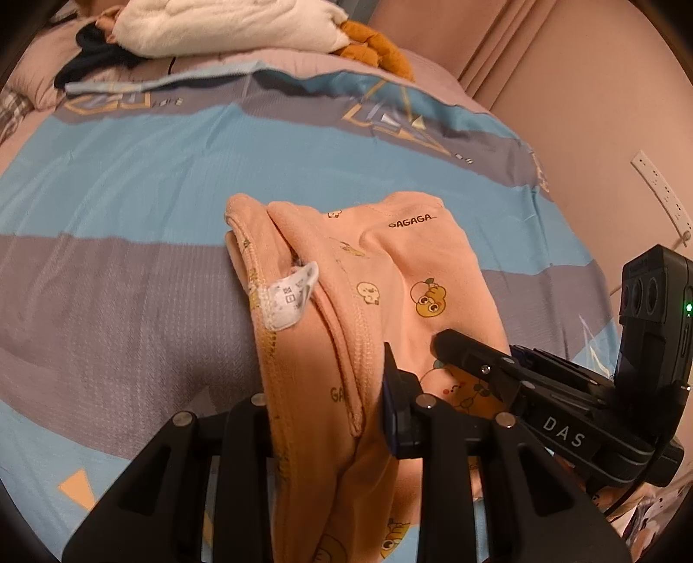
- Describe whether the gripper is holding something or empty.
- The gripper is holding a piece of peach fabric.
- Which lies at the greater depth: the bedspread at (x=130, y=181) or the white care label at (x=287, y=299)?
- The bedspread.
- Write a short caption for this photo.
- Gripper holding patterned peach fabric above a bed
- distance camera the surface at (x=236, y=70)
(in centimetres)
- ~32.8 centimetres.
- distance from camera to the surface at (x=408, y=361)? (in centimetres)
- ~14.5 centimetres.
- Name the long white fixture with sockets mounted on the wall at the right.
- A power strip
